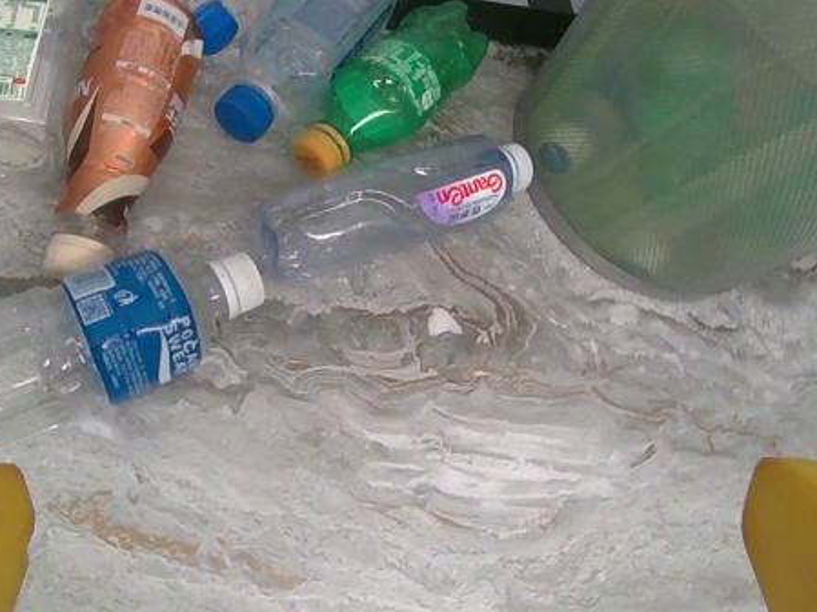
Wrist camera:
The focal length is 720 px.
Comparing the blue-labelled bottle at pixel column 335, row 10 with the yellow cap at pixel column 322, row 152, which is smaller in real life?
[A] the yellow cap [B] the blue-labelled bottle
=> [A] the yellow cap
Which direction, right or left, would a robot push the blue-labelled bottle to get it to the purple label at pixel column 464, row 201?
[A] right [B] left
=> [A] right
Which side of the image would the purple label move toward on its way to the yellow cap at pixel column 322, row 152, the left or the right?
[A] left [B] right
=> [A] left
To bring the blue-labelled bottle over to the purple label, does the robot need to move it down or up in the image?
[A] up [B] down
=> [B] down
